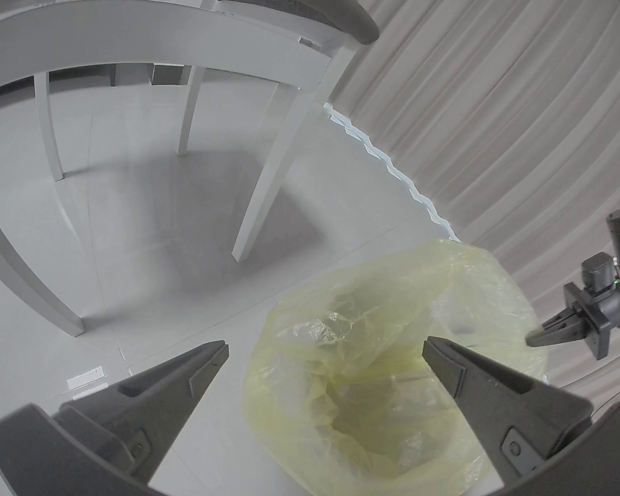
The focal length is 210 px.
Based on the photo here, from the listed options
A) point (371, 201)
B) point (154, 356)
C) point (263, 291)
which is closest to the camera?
point (154, 356)

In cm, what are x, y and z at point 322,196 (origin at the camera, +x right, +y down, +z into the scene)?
(4.4, -17.7, 72.9)

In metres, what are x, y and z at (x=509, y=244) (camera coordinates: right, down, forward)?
(1.158, -0.006, 0.947)

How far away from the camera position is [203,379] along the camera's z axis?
0.067 metres

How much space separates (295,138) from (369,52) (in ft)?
5.073

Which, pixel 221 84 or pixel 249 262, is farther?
pixel 221 84

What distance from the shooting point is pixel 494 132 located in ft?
2.775

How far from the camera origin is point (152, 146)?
0.494 metres

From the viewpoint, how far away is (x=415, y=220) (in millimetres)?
1018

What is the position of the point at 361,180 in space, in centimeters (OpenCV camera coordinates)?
(24.6, -32.2, 97.5)

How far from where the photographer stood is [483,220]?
1021 millimetres

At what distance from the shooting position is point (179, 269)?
0.372 metres

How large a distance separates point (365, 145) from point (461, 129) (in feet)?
2.132

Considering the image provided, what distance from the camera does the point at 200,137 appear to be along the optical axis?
610 mm

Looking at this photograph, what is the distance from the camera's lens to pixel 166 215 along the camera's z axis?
41.5 cm

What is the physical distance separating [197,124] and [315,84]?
67.1 cm

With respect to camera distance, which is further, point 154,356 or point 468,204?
point 468,204

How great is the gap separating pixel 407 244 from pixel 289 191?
0.522 metres

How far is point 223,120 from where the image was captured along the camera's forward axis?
2.388 feet

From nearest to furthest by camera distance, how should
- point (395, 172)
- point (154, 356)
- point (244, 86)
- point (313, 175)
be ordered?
1. point (154, 356)
2. point (313, 175)
3. point (244, 86)
4. point (395, 172)

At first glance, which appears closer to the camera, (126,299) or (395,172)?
(126,299)

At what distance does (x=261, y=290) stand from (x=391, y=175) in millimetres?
1173

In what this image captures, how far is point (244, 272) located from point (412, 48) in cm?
159.9
